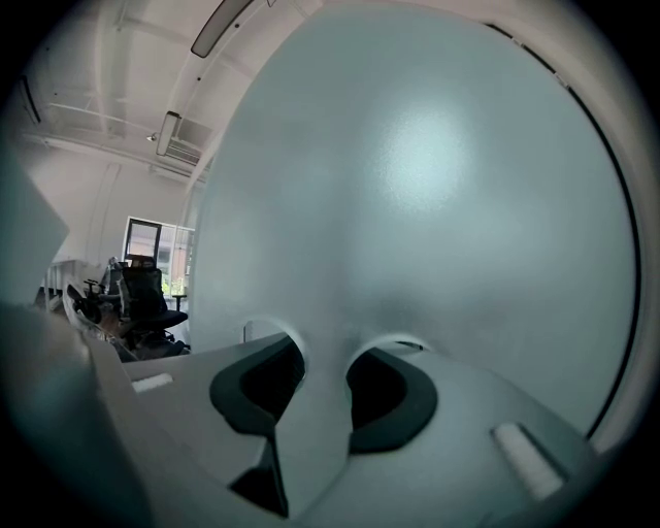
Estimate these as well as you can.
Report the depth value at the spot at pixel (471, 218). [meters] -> Looks like 0.074 m.
